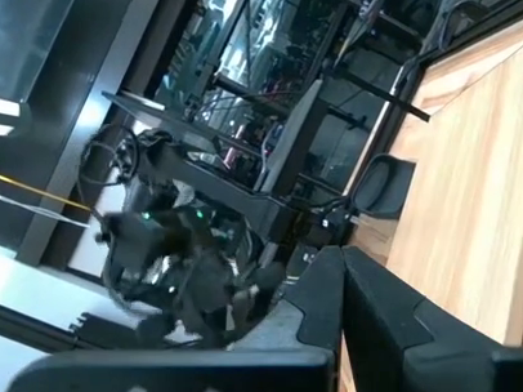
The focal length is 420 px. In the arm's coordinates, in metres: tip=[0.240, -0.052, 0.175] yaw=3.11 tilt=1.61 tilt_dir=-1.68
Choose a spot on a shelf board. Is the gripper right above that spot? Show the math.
Shelf board: pixel (490, 178)
Spot straight below the gripper: right of the image
Gap right in the image ≈ 0.033 m (measured parallel to the ground, though from here the point appears left of the landing spot)
Gap up in the image ≈ 0.226 m
Image right, in the arm's axes = (cos(yaw), sin(yaw)) = (cos(3.11), sin(3.11)) = (-1.000, 0.032)
Image up, in the arm's axes = (-sin(yaw), cos(yaw)) = (-0.032, -1.000)
Move = gap right * image right + gap up * image up = 0.033 * (-1.000, 0.032) + 0.226 * (-0.032, -1.000) = (-0.040, -0.225) m
Goal = tip + move = (0.240, -0.052) + (-0.040, -0.225) = (0.200, -0.277) m
Distance to move = sqrt((-0.040)^2 + (-0.225)^2) = 0.229 m
Lined up (within 0.02 m)? 0.229 >= 0.02, so no
